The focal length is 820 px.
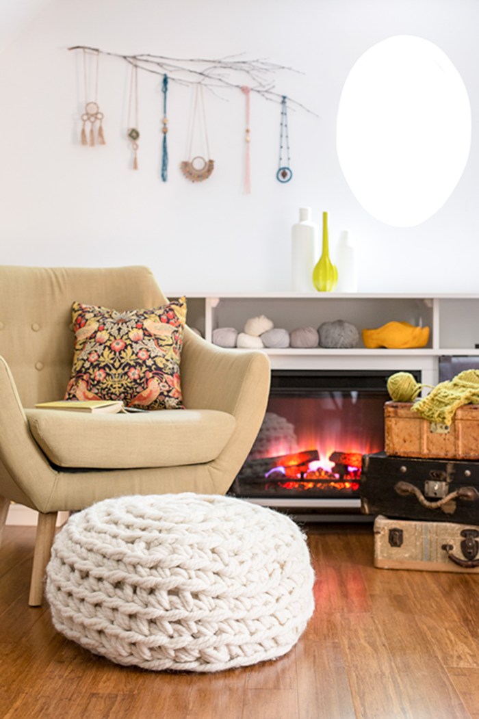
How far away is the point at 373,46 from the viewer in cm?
362

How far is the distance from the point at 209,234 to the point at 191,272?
186 millimetres

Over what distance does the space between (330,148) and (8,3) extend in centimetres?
146

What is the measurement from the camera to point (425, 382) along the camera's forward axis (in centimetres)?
320

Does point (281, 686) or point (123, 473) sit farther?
point (123, 473)

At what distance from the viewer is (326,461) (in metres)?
3.29

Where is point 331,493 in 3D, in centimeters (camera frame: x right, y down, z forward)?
(36, 53, 324)

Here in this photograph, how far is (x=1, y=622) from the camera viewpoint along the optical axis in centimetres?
204

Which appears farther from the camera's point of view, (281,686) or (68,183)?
(68,183)

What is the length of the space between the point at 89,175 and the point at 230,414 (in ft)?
5.32

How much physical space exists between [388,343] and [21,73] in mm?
1987

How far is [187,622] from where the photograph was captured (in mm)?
1676

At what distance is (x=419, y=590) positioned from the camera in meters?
2.33

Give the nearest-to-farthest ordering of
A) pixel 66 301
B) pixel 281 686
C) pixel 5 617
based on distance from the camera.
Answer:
pixel 281 686
pixel 5 617
pixel 66 301

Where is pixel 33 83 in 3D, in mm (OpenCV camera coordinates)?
(-906, -1215, 3617)

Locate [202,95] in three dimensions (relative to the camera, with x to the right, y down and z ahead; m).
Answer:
(-0.16, -1.17, 3.62)

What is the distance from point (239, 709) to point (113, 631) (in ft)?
1.05

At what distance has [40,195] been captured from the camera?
3.62 meters

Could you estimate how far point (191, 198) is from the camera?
3619 millimetres

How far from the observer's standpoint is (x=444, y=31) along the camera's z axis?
11.9ft

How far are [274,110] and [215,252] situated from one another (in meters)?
0.67

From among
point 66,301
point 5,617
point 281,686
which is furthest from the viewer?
point 66,301

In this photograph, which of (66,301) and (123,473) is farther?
(66,301)
